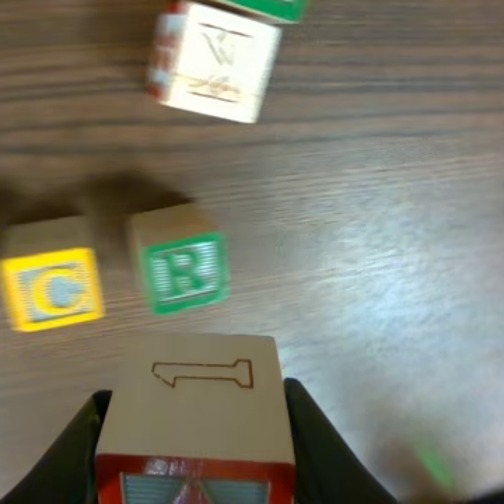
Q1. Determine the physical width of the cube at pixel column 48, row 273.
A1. 3.2 cm or so.

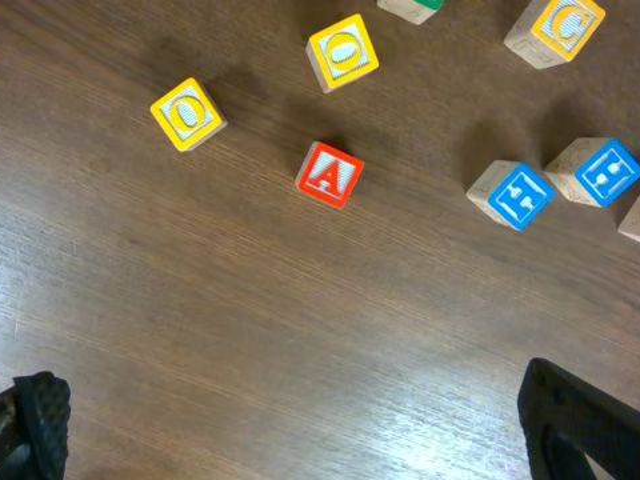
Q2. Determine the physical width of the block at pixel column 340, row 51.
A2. 3.3 cm or so.

